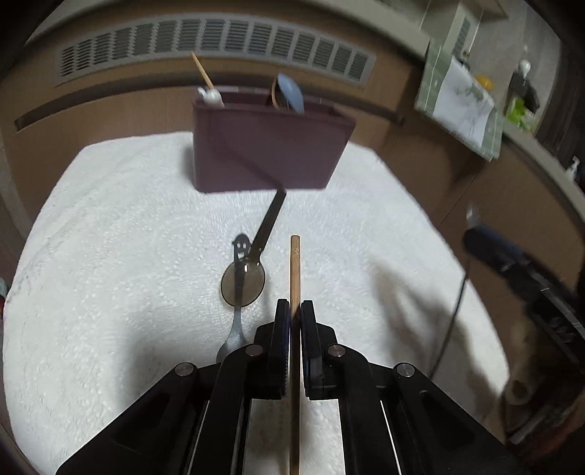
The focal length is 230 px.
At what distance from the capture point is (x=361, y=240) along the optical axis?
25.7cm

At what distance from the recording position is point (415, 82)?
0.348 meters

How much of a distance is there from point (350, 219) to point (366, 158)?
0.723 feet

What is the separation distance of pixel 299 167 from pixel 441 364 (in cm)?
27.6

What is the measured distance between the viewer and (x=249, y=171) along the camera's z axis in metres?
0.240

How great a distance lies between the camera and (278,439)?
0.108 meters

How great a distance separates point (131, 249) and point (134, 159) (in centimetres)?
17.0

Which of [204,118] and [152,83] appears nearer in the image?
[204,118]

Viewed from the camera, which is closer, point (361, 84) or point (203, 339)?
point (203, 339)

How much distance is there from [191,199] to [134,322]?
14.6 cm

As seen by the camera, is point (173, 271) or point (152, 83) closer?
point (173, 271)

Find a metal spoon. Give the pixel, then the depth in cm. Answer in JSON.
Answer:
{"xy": [234, 337], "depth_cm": 15.1}

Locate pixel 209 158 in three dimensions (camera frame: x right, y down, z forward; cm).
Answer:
(-8.6, -9.2, 20.9)

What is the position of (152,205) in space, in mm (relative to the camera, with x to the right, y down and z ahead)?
(-153, -45, 207)

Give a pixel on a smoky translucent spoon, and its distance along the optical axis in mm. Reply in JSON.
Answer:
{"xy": [238, 284], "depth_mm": 180}

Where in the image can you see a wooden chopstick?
(294, 270)

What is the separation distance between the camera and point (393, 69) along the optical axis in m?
0.319

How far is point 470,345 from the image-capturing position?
0.637 feet

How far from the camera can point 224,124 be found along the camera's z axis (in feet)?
0.602

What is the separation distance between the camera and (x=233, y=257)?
0.197 m
